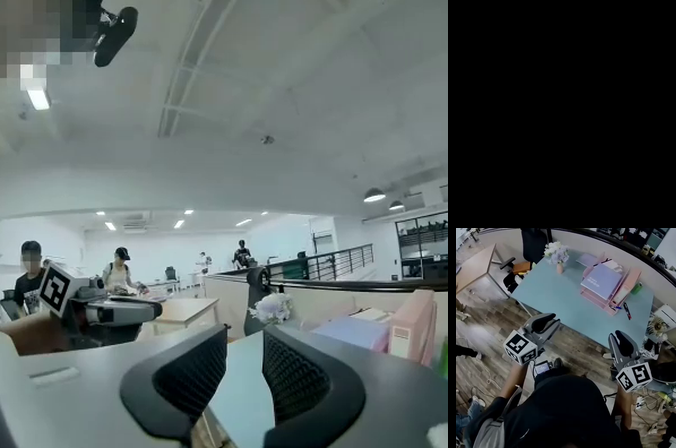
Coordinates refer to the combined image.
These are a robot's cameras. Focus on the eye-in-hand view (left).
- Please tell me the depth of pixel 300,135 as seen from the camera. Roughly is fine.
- 2.95 metres.
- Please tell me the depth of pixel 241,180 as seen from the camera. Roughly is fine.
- 3.15 metres.
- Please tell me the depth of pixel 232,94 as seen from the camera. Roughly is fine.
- 2.12 metres.
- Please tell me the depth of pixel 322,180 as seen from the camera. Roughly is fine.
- 3.96 metres.
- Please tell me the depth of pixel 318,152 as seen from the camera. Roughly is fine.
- 3.32 metres.
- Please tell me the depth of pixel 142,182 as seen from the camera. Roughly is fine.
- 2.50 metres.
